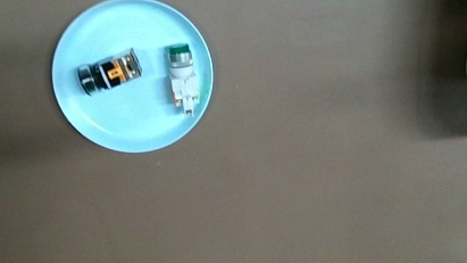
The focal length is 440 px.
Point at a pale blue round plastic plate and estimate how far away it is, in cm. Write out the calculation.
Pixel: (133, 117)
Edge pixels: (52, 74), (213, 74)
Size in the image = 213 − 52 = 161 px
True size ≈ 18.7 cm
Distance = focal length × true size ÷ size in the image = 440 × 18.7 ÷ 161 = 51.1 cm
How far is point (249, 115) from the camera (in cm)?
55.9
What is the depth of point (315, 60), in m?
0.542
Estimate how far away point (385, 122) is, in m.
0.577
